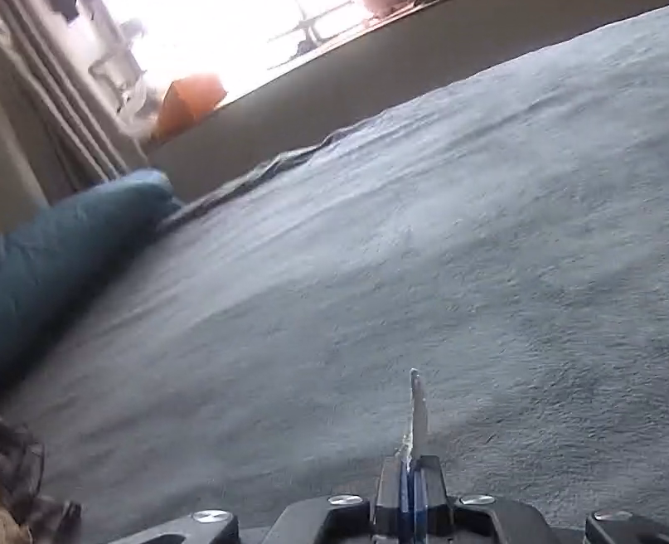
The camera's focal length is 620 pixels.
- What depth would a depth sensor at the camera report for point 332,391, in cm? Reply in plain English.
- 44 cm.
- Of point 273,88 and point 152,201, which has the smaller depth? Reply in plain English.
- Looks like point 152,201.
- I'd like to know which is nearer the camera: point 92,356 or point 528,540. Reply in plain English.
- It looks like point 528,540 is nearer.
